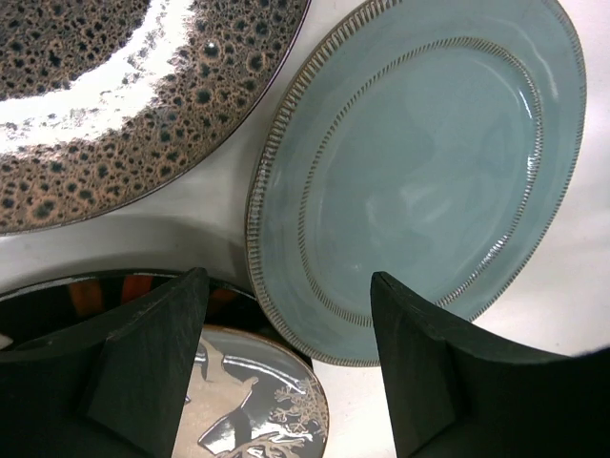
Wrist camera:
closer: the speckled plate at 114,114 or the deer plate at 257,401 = speckled plate
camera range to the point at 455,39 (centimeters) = 17.2
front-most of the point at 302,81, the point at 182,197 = point at 302,81
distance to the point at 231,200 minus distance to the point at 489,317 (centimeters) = -15.1
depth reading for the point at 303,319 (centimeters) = 20.2
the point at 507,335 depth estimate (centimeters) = 36.8
